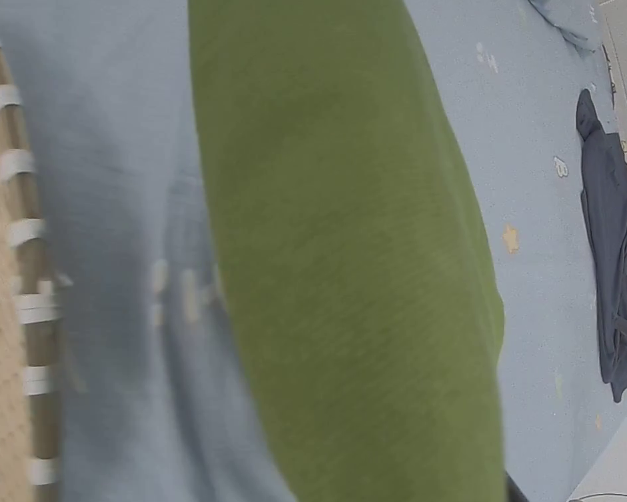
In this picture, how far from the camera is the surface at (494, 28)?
I'd estimate 15.6 in.

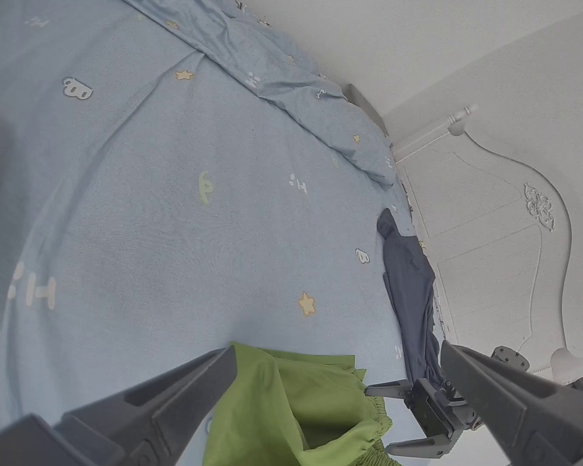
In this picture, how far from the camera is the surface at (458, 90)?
I'd estimate 40.8 in.

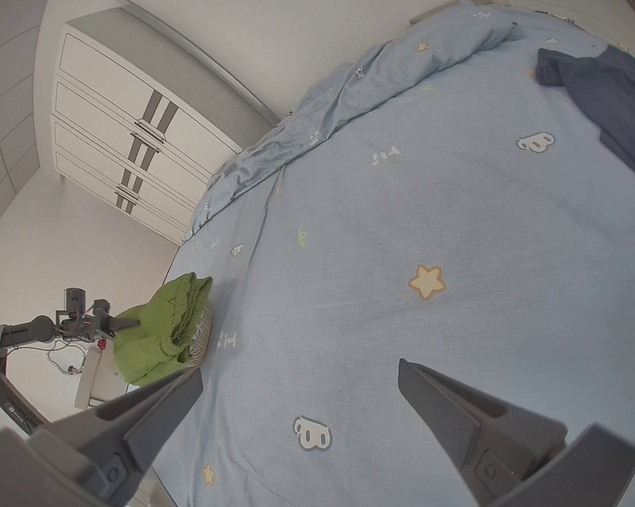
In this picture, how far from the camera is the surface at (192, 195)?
I'd estimate 59.3 in.

